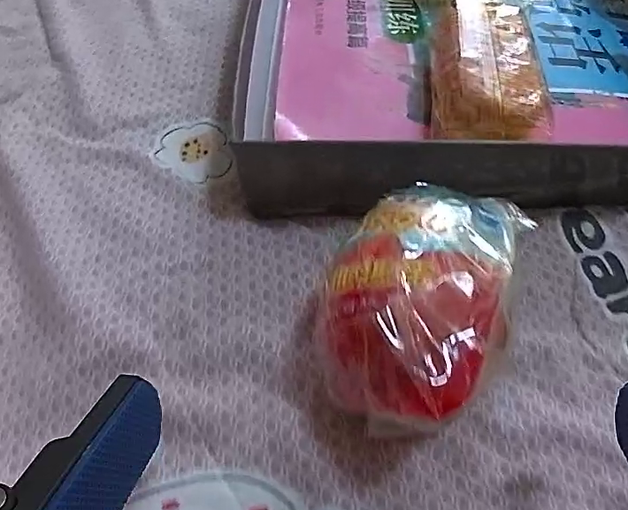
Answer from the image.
The range from the camera to point (15, 293) is 16.6 cm.
Between point (292, 415) and point (176, 202), the lens is nearest to point (292, 415).
The z-distance from the camera to point (160, 309) is 16.6 cm.
The camera is separated from point (159, 228) by 18.4 cm.
Seen from the camera, of point (484, 338) and point (506, 4) the further one is point (506, 4).
A straight line from point (506, 4) to point (292, 415) would be 18.4 cm long.
